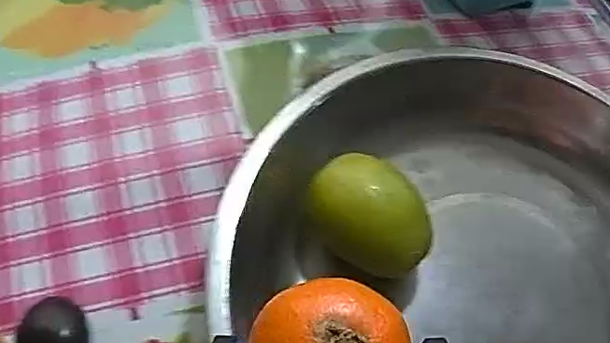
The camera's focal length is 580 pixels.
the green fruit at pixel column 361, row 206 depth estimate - 0.207 meters
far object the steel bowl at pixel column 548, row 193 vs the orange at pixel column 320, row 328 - The steel bowl
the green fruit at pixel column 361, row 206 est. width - 0.050 meters
